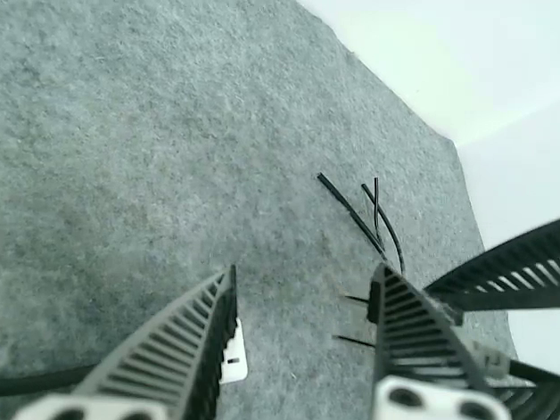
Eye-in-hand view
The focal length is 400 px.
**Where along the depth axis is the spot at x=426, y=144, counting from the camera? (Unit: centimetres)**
I'd estimate 63.5 centimetres.

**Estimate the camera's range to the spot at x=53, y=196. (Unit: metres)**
Estimated at 0.177 metres.

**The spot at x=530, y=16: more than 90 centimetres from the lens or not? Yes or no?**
No.

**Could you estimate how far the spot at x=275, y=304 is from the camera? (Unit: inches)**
I'd say 10.1 inches.

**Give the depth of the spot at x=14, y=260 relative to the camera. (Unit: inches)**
Close to 6.2 inches.

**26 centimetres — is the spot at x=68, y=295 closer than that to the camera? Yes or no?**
Yes.

